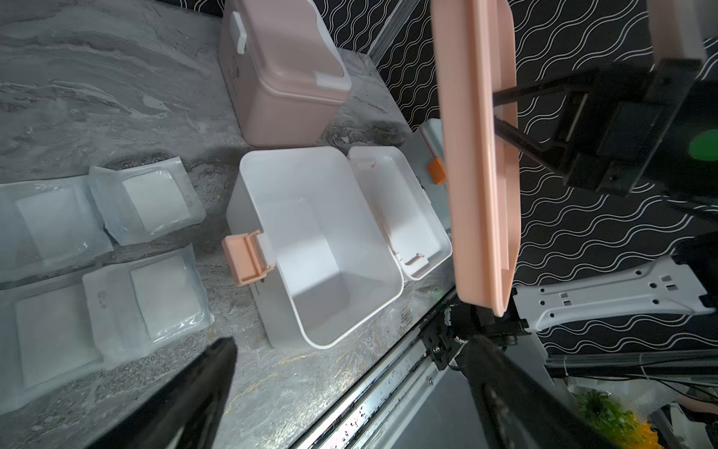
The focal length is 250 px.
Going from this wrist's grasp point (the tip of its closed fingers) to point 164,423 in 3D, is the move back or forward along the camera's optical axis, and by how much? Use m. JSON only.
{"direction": "back", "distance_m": 0.033}

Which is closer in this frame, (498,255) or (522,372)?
(522,372)

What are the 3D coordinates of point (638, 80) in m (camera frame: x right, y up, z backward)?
(0.181, 0.079, -0.159)

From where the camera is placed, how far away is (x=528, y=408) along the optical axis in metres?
0.069

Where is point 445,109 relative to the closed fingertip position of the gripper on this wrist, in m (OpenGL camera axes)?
(0.061, 0.115, -0.071)

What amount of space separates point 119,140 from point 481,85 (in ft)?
1.421

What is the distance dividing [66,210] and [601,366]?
3.254 ft

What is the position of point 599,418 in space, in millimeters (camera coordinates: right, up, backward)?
(565, -440, -577)

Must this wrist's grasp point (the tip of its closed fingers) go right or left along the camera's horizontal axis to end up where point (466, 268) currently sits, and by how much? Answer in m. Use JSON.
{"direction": "right", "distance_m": 0.086}

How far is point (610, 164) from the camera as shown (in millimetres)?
171

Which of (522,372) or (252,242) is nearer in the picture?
(522,372)

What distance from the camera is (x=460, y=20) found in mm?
150

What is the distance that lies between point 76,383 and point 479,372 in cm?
34.7

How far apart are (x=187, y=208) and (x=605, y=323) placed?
2.860ft

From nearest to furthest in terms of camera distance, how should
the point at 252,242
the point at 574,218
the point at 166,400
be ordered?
the point at 166,400 < the point at 252,242 < the point at 574,218

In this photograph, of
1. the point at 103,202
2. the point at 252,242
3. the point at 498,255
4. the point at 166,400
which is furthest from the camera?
the point at 103,202

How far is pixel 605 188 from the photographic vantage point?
6.92 inches

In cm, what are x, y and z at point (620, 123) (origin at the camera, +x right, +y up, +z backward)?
(17.3, 5.4, -16.2)

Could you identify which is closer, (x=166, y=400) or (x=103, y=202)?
(x=166, y=400)

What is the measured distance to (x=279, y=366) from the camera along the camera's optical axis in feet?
1.072

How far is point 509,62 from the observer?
265mm

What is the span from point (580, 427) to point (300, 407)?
1.119 feet

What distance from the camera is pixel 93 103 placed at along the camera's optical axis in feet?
1.102

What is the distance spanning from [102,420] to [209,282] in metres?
0.141

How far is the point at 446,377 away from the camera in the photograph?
18.14 inches

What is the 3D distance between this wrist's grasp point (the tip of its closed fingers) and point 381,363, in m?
0.362

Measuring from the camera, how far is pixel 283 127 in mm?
424
